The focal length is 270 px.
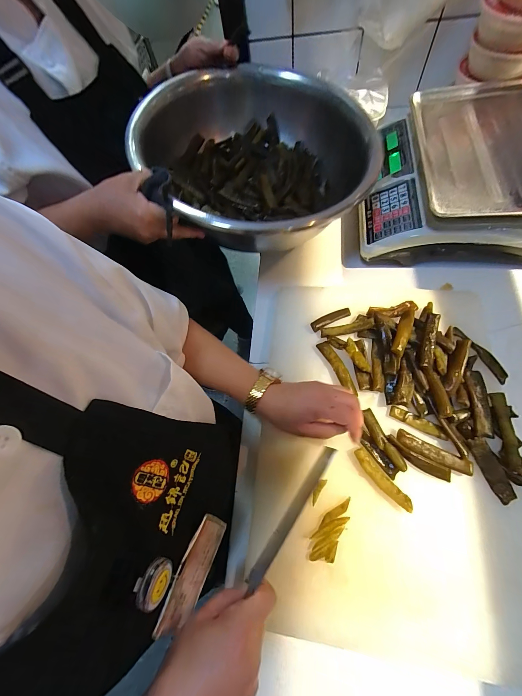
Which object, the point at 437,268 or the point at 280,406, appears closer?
the point at 280,406

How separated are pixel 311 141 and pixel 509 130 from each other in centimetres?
44.9

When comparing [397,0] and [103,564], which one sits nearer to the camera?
[103,564]

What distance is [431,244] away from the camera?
1.445ft

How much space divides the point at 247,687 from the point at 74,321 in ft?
1.012

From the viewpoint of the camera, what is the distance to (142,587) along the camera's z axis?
0.654 ft

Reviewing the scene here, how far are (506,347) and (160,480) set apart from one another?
20.49 inches

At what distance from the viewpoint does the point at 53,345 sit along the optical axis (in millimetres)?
177

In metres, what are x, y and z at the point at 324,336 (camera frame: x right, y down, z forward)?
(0.102, -0.018, 0.436)

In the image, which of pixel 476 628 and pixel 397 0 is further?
pixel 397 0

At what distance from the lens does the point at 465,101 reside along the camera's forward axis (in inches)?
20.39

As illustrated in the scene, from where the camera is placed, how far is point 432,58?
62.6 centimetres

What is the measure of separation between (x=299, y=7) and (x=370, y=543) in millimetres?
919

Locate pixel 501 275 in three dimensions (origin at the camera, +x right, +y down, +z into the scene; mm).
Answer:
(414, -125, 468)

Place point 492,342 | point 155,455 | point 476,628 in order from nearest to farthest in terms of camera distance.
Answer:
point 155,455
point 476,628
point 492,342

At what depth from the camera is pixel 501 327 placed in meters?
0.435

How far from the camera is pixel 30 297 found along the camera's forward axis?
17.5 centimetres

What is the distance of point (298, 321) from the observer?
0.456 meters

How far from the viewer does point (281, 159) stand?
0.536m

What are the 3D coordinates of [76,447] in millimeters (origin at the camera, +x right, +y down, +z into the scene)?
(-123, 67, 181)

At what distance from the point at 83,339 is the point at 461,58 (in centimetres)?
96.2

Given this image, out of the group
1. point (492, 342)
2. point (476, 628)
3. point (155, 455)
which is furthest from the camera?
point (492, 342)

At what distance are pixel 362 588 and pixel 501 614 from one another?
0.472 feet
